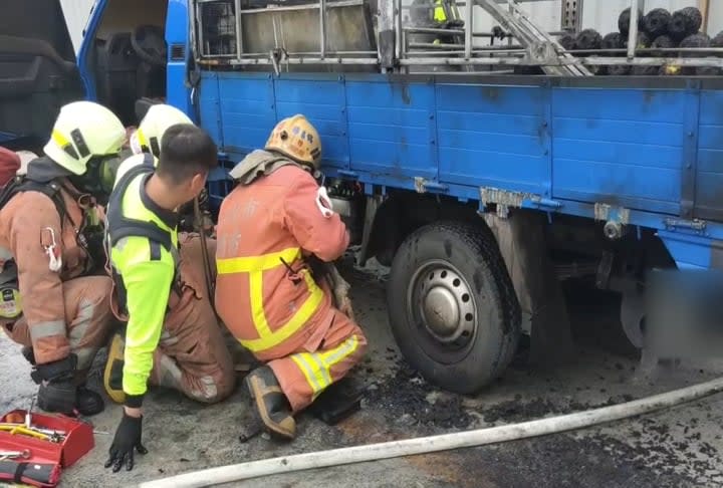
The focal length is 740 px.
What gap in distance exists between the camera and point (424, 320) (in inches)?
145

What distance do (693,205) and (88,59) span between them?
5077mm

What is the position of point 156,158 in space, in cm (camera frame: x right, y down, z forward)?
(-97, -41, 348)

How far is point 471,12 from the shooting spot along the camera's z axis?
3.15m

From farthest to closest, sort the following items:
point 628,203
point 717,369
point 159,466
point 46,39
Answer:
1. point 46,39
2. point 717,369
3. point 159,466
4. point 628,203

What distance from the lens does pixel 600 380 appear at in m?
3.77

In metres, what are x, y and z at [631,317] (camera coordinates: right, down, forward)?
(1.13, 0.31, 3.08)

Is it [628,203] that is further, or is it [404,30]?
[404,30]

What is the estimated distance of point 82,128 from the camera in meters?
3.54

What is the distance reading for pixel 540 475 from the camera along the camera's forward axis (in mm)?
2963

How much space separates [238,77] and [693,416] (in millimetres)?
3033

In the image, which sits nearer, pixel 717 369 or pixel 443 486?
pixel 443 486

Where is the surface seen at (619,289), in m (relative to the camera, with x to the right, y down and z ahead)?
(1.09, 0.19, 3.11)

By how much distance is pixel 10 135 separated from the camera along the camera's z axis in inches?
254

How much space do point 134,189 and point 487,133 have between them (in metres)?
1.51

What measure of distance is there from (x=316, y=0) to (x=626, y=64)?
2.28m

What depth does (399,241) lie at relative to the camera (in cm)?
406

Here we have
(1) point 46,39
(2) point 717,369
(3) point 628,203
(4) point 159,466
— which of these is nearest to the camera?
(3) point 628,203

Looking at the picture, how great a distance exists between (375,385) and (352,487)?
0.94 m

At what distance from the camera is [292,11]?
414cm

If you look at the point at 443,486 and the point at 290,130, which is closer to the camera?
the point at 443,486

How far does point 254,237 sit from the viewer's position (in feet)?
11.2

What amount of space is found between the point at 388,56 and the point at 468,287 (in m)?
1.15
